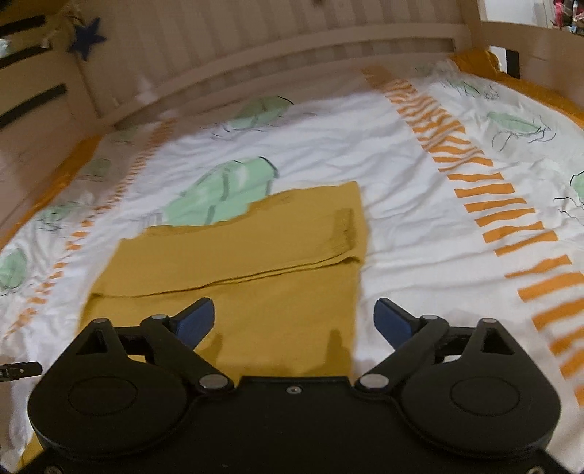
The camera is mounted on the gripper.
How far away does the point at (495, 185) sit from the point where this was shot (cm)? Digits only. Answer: 29.3
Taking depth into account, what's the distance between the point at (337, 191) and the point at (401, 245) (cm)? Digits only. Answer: 12.6
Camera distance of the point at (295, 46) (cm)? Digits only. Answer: 91.0
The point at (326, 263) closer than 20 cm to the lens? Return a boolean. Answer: false
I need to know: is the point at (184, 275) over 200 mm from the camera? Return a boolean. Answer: true
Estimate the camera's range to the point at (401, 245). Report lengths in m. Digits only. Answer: 0.270
